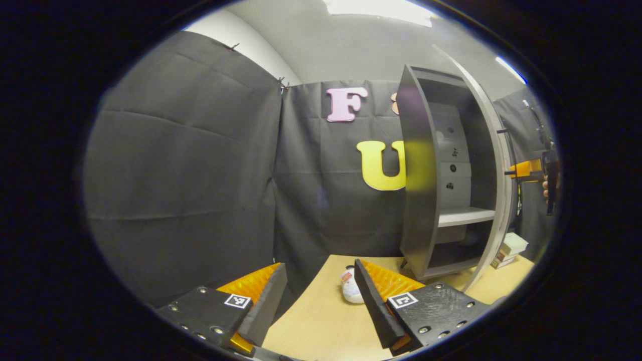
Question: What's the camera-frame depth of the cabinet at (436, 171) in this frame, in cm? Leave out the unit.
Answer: 37

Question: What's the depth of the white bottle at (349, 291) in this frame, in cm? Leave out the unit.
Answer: 42

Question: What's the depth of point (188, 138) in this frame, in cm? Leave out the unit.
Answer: 47

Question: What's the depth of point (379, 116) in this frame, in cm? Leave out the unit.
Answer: 92

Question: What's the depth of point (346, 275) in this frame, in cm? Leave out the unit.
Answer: 50

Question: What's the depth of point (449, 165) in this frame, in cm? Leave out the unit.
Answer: 60

